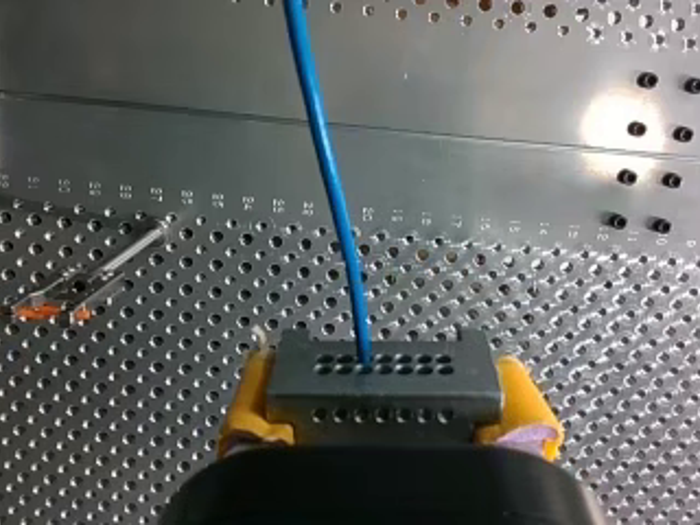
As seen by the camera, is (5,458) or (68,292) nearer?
(68,292)

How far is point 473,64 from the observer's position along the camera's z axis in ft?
1.354

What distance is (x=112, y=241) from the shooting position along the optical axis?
455mm

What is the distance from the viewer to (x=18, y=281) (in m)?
0.461

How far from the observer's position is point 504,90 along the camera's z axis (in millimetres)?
417

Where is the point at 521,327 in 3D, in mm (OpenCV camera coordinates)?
(122, 46, 461)

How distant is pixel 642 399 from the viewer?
47.4 cm

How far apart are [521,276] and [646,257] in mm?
85

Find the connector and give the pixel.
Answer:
[386, 379]

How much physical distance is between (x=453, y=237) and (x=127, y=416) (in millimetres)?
272

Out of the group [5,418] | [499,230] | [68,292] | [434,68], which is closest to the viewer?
[68,292]

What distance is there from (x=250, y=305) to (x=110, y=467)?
17.0cm

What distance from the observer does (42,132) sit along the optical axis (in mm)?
433

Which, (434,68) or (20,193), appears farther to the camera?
(20,193)

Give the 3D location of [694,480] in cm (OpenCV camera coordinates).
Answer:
(26.3, 16.6, 49.1)

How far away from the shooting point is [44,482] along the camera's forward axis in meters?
0.505

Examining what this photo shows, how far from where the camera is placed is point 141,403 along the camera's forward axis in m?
0.487

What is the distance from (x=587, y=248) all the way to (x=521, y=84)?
11.9 centimetres
